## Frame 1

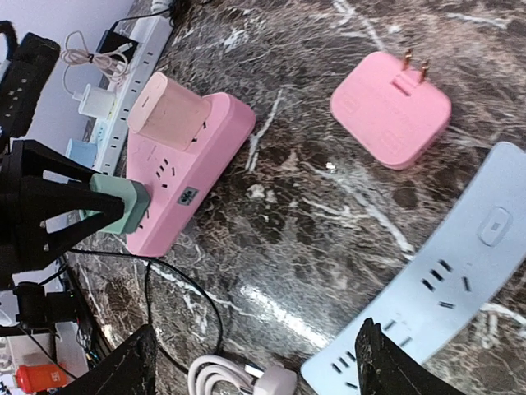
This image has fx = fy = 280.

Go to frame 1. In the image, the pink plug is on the right.
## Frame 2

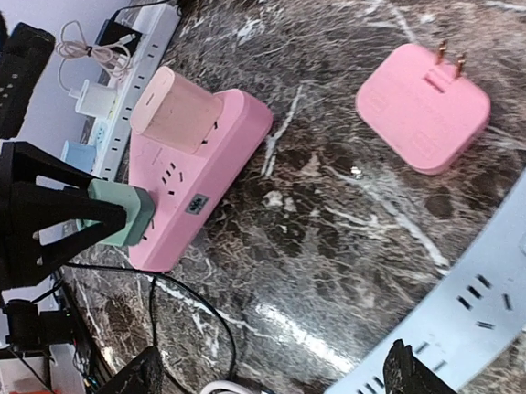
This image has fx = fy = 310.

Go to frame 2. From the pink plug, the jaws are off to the left as seen in the photo.
